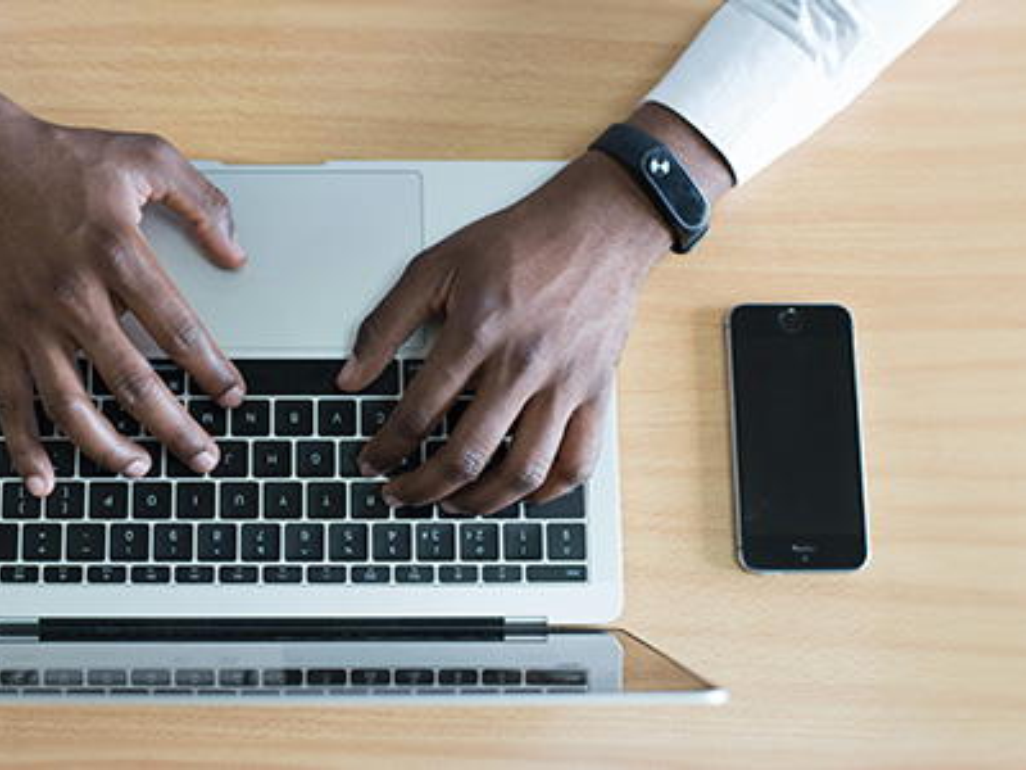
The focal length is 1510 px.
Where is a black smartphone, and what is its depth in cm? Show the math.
Location: (796, 437)
Endpoints: (788, 306), (804, 571)
Span in pixels = √((804 - 788)² + (571 - 306)²) = 265 px
Physical span ≈ 12.0 cm
Distance from the camera = focal length × physical span / span in pixels = 1510 × 12.0 / 265 = 68.4 cm
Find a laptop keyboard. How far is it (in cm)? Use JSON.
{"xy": [244, 499], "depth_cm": 67.0}
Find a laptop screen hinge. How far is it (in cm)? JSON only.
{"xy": [270, 630], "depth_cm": 66.0}
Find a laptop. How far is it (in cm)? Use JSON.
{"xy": [265, 509], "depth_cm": 66.9}
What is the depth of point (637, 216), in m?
0.686
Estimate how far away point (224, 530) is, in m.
0.668
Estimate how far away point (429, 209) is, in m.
0.707
